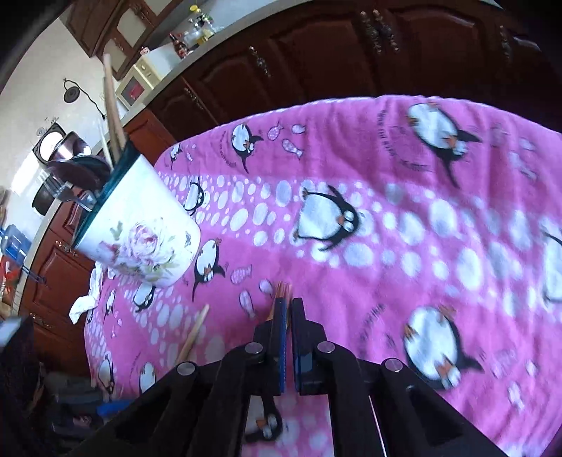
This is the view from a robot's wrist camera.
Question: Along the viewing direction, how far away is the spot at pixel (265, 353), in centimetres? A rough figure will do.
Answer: 8 cm.

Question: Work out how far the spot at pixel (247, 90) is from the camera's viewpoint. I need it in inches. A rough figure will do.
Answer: 27 in.

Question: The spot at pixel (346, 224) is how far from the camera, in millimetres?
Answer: 143 mm.

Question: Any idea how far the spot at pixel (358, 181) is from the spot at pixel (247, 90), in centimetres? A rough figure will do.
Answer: 80 cm.

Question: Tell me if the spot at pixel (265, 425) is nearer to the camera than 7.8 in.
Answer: Yes.

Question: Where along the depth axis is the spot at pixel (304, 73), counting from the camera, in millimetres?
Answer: 546 mm.

